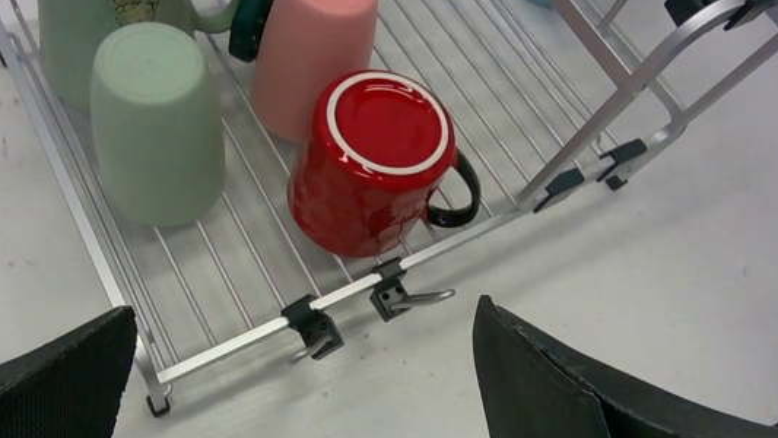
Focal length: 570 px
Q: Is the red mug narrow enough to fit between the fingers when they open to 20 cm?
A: Yes
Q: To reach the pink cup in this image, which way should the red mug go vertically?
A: Up
